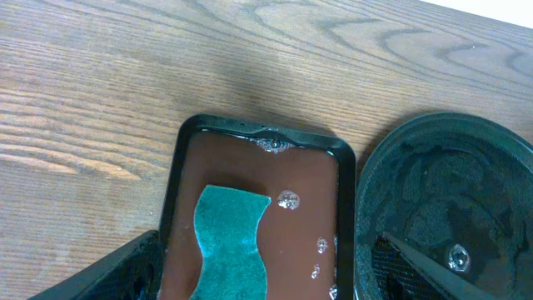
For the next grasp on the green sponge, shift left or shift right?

left

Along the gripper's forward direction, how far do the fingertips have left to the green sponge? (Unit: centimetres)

13.9 centimeters

